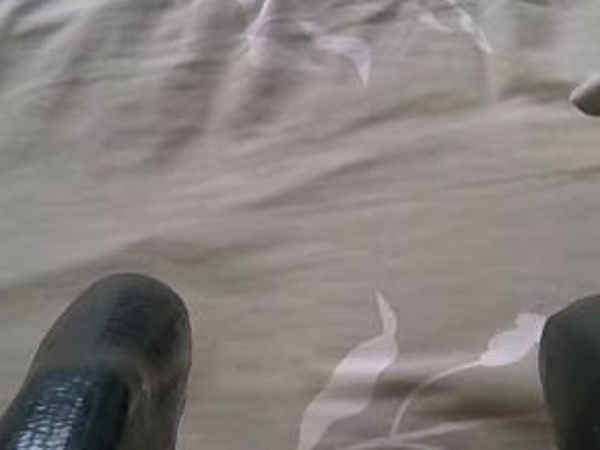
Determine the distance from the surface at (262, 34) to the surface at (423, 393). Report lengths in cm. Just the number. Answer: 19.7
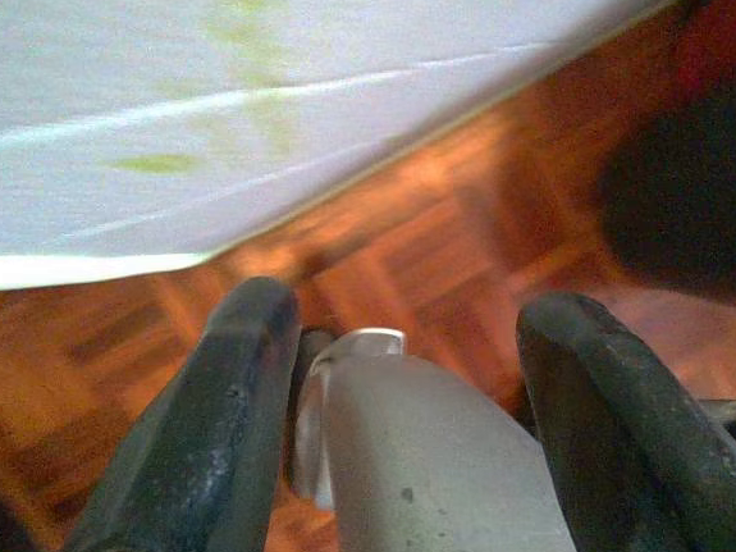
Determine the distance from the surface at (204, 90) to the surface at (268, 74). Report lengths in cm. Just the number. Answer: 2.9
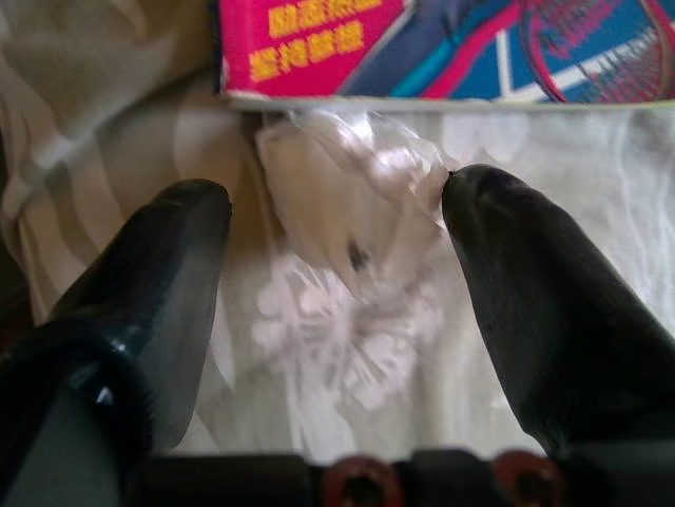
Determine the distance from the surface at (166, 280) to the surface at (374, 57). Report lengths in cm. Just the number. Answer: 7.5
